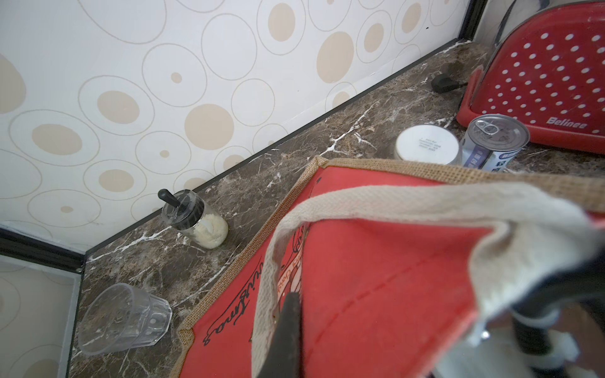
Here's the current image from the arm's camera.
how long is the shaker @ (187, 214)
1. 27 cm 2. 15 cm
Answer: 2.
